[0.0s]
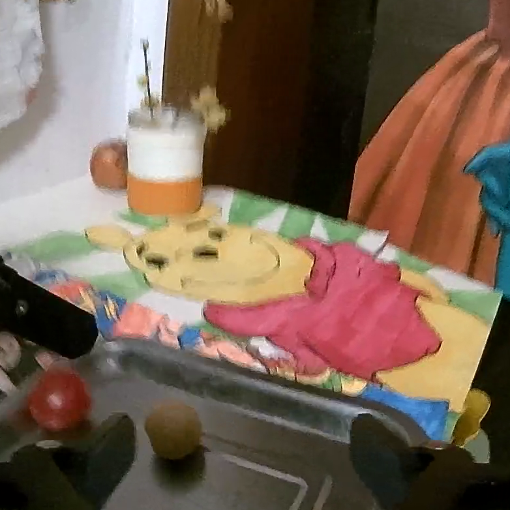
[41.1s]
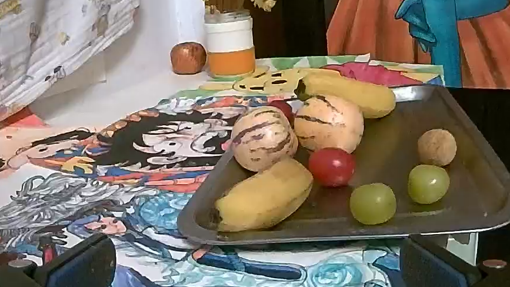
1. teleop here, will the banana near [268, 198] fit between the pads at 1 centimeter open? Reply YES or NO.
NO.
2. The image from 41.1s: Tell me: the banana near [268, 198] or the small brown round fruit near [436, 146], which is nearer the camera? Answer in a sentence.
The banana is the nearer one.
